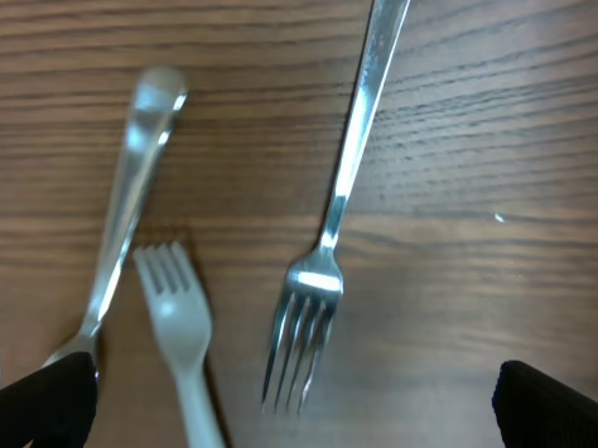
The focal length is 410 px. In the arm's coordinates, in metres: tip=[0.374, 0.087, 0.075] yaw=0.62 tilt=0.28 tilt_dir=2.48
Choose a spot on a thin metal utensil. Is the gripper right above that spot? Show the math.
Thin metal utensil: at (314, 279)
Where the gripper would land: (311, 273)
Offset right in the picture ≈ 0.002 m
Offset up in the picture ≈ -0.003 m
Picture right, in the arm's axes = (cos(yaw), sin(yaw)) = (cos(0.62), sin(0.62)) = (0.814, 0.581)
Picture up, in the arm's axes = (-sin(yaw), cos(yaw)) = (-0.581, 0.814)
Move = offset right × picture right + offset up × picture up = 0.002 × (0.814, 0.581) + (-0.003) × (-0.581, 0.814) = (0.003, -0.001) m
New position = tip + move = (0.374, 0.087) + (0.003, -0.001) = (0.377, 0.086) m
Distance to move = √(0.003² + (-0.001)²) = 0.003 m
Lined up (within 0.02 m)? 0.003 < 0.02, so yes
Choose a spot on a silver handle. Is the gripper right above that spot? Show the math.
Silver handle: at (370, 77)
Where the gripper would land: (311, 273)
Offset right in the picture ≈ 0.022 m
Offset up in the picture ≈ 0.079 m
Picture right, in the arm's axes = (cos(yaw), sin(yaw)) = (cos(0.62), sin(0.62)) = (0.814, 0.581)
Picture up, in the arm's axes = (-sin(yaw), cos(yaw)) = (-0.581, 0.814)
Move = offset right × picture right + offset up × picture up = 0.022 × (0.814, 0.581) + 0.079 × (-0.581, 0.814) = (-0.028, 0.077) m
New position = tip + move = (0.374, 0.087) + (-0.028, 0.077) = (0.346, 0.164) m
Distance to move = √((-0.028)² + 0.077²) = 0.082 m
Lined up (within 0.02 m)? 0.082 ≥ 0.02, so no
